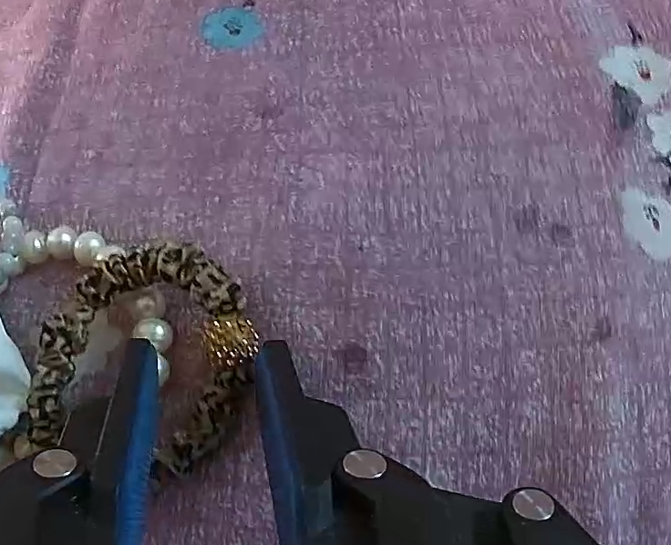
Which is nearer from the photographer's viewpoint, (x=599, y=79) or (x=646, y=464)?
(x=646, y=464)

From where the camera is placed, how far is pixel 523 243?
5.37 inches

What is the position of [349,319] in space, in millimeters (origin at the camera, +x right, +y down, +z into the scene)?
(4, 11, 135)

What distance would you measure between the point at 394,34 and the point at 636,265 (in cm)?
10.0

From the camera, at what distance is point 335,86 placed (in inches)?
6.30

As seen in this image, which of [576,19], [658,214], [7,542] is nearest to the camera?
[7,542]

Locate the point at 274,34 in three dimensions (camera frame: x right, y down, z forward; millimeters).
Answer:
(-18, -78, 171)

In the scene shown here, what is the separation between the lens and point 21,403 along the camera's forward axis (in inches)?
4.57

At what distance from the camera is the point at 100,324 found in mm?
136

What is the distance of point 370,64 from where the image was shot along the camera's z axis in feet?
0.529

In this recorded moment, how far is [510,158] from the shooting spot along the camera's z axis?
0.475 feet

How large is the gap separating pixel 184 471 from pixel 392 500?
0.214 feet

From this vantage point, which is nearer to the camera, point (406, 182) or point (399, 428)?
point (399, 428)

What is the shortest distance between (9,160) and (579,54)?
0.193 metres

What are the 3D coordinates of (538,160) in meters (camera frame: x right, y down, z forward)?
(0.056, -0.028, 0.143)

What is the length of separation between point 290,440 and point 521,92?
117mm

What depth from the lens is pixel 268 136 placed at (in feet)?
0.514

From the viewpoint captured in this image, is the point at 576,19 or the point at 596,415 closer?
the point at 596,415

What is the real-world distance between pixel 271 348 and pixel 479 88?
0.312 ft

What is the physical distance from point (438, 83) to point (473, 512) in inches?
4.66

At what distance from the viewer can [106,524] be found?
6.9 cm

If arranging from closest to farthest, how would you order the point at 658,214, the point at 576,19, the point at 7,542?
the point at 7,542, the point at 658,214, the point at 576,19

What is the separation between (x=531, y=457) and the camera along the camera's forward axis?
118mm
